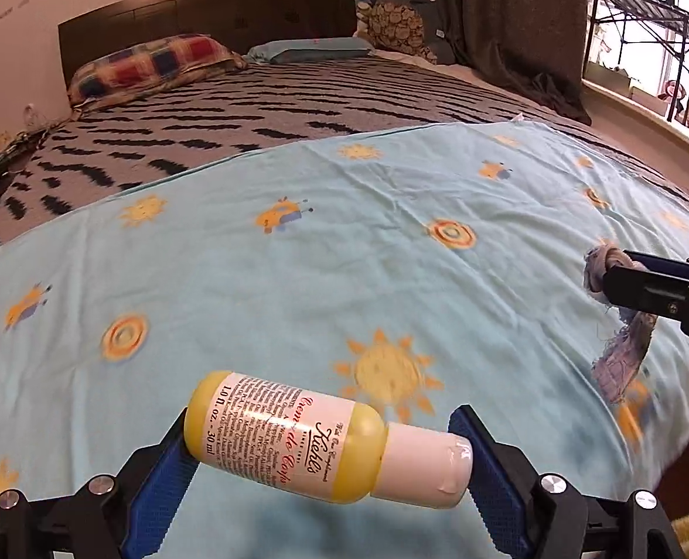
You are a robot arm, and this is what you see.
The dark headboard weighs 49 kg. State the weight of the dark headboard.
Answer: 49 kg
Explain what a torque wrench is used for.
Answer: A torque wrench is used to tighten a bolt or nut to a set amount of turning force.
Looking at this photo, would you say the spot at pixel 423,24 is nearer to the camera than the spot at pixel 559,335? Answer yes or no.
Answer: No
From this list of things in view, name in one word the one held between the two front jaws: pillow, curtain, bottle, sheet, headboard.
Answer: Bottle
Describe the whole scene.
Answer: A gripper holds a small yellow bottle with a pale cap above a bed. The bed has a light blue sheet printed with suns and other orange shapes, over a grey cover with black stripes. Pillows and a dark headboard are at the far end, with a brown curtain and a bright window to the right.
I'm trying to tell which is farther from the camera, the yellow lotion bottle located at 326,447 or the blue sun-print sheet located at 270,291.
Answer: The blue sun-print sheet
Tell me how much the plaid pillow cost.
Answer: I can't tell what the plaid pillow cost from a photo.
